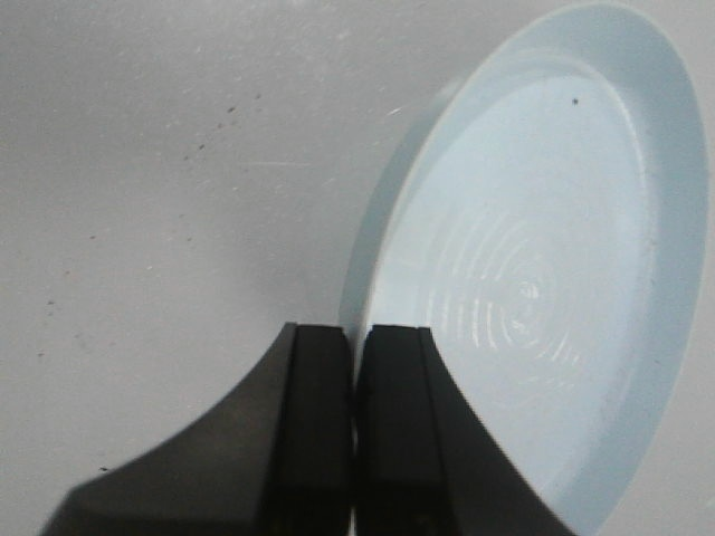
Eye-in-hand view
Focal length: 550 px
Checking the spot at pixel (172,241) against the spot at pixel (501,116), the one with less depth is the spot at pixel (501,116).
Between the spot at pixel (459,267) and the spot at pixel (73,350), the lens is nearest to the spot at pixel (459,267).
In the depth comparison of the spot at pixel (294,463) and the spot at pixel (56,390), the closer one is the spot at pixel (294,463).
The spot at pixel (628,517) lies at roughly 10.0 inches from the camera.
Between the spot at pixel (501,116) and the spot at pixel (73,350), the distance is 7.0 inches.
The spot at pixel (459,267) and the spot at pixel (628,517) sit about 6.9 inches from each other.
